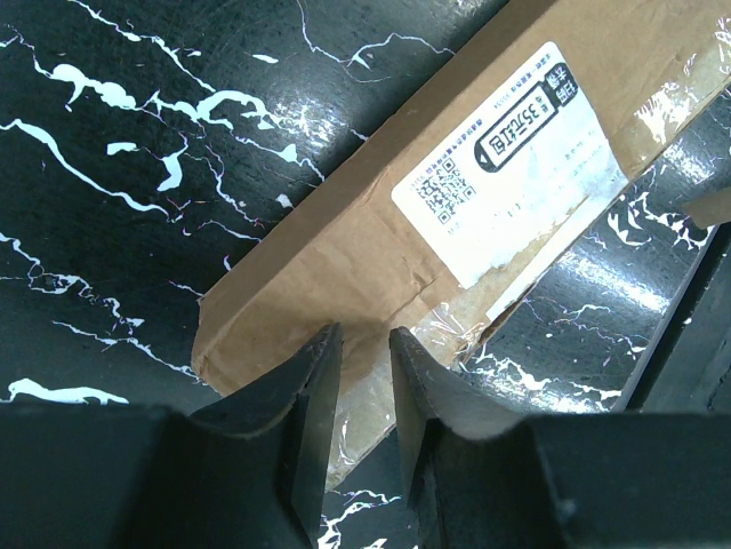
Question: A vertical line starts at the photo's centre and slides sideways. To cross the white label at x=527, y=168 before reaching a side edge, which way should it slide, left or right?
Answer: right

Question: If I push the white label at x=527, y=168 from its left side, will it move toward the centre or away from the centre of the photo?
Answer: away from the centre

